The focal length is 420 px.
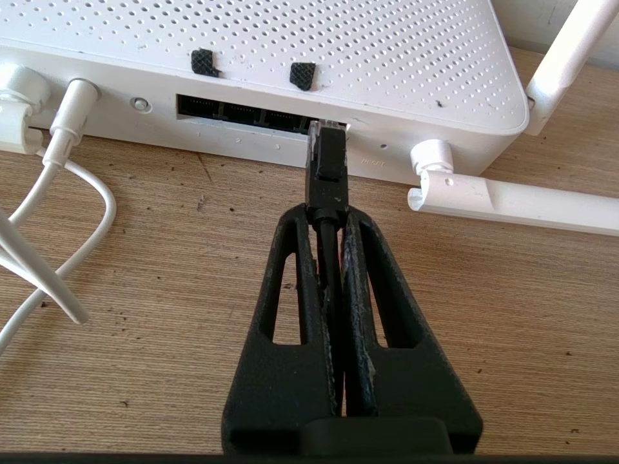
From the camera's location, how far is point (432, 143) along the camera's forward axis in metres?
0.14

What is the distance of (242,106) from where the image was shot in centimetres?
13.4

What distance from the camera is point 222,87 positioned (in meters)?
0.12

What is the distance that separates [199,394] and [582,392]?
0.404 ft

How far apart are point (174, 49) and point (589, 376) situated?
6.72 inches

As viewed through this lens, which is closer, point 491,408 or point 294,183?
point 491,408

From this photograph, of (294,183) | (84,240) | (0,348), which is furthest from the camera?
(294,183)

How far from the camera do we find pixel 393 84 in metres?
0.14

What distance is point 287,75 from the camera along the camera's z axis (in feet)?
0.42

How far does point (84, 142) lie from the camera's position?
0.14 metres

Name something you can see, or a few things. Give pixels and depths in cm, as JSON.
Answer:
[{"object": "router", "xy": [237, 58], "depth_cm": 12.8}]

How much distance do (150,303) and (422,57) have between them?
12.1 cm

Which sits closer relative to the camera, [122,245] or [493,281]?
[122,245]

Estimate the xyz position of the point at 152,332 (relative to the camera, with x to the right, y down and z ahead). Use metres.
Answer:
(-0.044, 0.028, 0.114)

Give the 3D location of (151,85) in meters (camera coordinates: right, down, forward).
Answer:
(-0.047, -0.043, 0.122)

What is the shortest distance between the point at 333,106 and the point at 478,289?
8.1 centimetres

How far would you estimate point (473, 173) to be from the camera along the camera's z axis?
15.6cm

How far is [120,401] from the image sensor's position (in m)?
0.10
